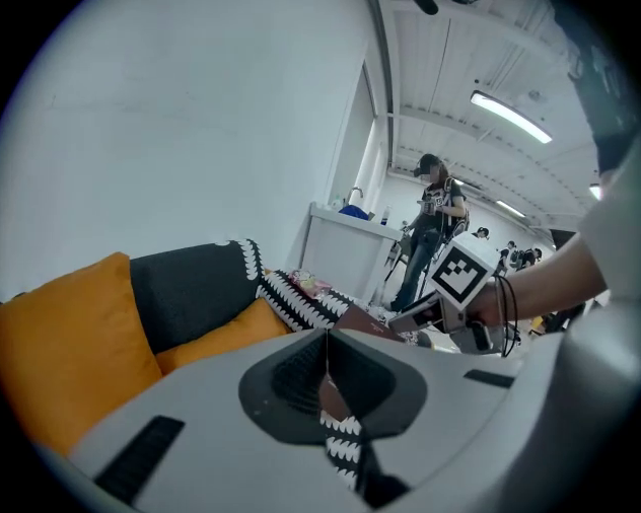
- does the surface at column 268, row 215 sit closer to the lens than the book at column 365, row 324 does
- No.
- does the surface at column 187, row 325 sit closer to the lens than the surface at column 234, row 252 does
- Yes.
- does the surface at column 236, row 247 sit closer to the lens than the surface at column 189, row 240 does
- No.
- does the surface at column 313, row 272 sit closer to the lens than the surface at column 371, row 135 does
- Yes.
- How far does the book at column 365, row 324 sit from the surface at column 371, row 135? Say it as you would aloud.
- Two hundred eighty-seven centimetres.
